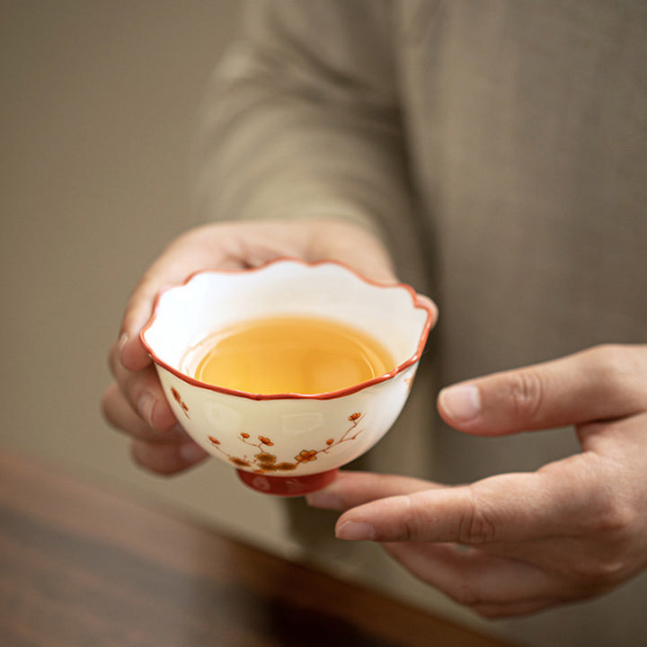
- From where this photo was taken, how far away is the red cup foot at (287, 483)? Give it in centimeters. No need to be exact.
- 31 cm
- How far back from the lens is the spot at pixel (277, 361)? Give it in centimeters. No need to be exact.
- 32 cm
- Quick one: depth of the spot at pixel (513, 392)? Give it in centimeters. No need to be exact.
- 34 cm
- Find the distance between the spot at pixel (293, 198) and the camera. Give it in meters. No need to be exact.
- 0.46 m
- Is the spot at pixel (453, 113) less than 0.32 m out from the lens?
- nope
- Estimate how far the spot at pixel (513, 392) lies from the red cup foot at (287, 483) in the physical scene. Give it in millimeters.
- 83 mm
